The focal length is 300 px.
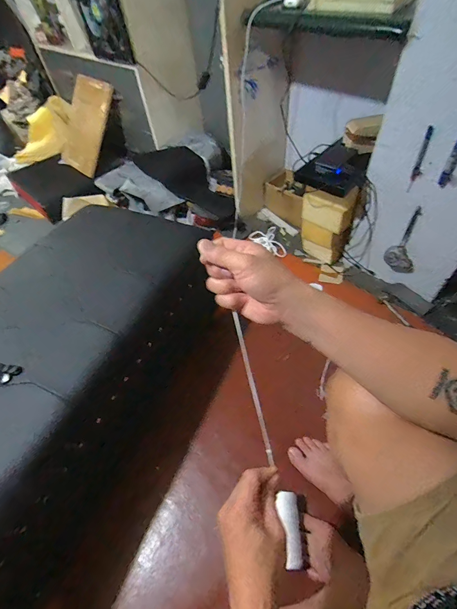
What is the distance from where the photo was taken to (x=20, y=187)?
162.4cm

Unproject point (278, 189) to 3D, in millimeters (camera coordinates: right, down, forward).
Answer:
(197, -453, 1183)

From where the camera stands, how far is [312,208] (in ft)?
3.284

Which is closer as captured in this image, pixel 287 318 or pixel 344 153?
pixel 287 318

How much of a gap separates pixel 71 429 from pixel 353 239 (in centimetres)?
100.9

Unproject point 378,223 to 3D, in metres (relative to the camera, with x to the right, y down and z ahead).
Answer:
(0.481, -0.261, 0.961)

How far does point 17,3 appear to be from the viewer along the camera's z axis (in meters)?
1.517

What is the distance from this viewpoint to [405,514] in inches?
14.96

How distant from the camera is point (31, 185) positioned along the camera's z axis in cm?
159.3

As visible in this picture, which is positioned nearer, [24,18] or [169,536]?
[169,536]

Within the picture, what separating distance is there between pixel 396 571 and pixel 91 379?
0.672 meters

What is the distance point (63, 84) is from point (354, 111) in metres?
1.510

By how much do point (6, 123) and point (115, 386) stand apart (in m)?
2.053

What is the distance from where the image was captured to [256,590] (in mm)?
311

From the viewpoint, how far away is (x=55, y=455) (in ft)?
2.185

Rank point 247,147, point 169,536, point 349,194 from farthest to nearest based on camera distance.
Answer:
point 247,147, point 349,194, point 169,536

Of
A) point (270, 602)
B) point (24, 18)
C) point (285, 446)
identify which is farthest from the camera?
point (24, 18)

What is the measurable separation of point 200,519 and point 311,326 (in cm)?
60.6

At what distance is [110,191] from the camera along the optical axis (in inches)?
55.28

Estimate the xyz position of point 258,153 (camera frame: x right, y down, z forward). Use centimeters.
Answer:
(12.0, -61.6, 122.4)

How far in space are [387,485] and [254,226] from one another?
1043 mm

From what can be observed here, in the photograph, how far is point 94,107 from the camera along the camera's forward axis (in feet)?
4.846

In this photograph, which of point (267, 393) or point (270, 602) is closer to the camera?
point (270, 602)
